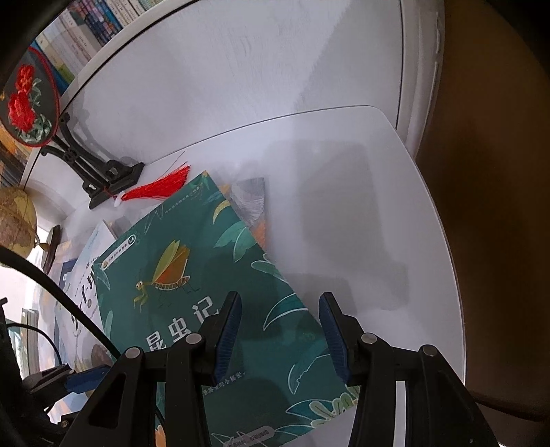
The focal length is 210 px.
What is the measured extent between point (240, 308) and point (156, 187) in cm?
19.4

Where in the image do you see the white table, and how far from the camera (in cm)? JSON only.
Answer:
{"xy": [361, 206], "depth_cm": 14.7}

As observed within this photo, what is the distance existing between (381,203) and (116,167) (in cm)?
34.1

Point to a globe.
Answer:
(15, 220)

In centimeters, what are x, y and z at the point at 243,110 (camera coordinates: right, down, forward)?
(-3.8, -14.8, 20.2)

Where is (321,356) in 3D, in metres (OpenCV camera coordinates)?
(0.025, 0.064, 0.105)

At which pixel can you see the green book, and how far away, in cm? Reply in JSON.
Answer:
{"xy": [213, 275], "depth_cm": 14.0}

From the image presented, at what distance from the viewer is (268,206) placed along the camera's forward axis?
166 millimetres

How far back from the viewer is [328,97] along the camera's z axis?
0.19m

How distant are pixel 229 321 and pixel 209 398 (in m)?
0.07

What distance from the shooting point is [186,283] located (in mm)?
142

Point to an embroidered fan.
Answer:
(27, 102)

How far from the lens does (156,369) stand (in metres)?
0.06

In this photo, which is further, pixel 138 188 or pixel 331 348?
pixel 138 188

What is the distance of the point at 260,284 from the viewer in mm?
131

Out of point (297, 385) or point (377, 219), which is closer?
point (297, 385)

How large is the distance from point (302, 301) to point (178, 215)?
0.415ft

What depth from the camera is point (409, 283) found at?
0.383 ft

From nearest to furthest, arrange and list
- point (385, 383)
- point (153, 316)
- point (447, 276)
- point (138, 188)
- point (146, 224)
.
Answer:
point (385, 383)
point (447, 276)
point (153, 316)
point (146, 224)
point (138, 188)

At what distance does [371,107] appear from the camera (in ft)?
0.63

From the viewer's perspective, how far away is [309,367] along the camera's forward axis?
0.341 ft
